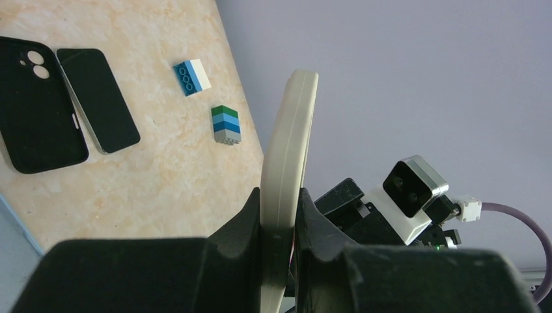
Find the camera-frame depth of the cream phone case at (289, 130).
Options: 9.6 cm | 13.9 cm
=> 9.6 cm
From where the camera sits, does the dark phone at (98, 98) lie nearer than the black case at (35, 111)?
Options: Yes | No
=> No
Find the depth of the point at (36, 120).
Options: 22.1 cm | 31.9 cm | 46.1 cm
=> 31.9 cm
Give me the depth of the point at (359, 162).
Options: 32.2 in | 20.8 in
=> 32.2 in
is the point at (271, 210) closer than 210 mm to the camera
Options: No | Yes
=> Yes
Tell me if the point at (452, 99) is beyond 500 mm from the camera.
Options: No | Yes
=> Yes
